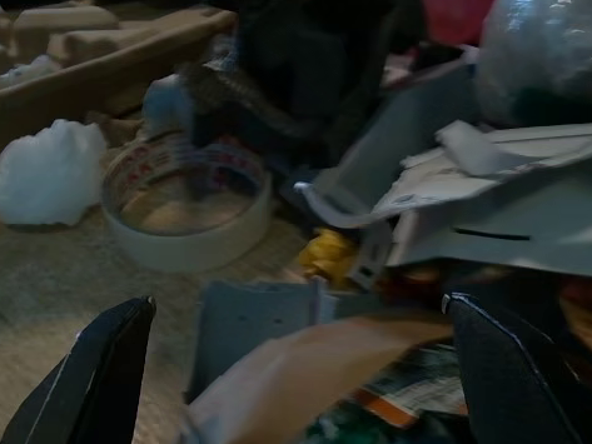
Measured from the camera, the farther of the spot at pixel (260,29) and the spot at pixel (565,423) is the spot at pixel (260,29).
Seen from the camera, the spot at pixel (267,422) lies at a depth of 11 cm.
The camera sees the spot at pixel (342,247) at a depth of 20 cm.
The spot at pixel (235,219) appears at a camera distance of 22 cm.
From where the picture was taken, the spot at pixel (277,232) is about 23 cm away.
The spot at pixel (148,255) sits 22 cm from the camera.
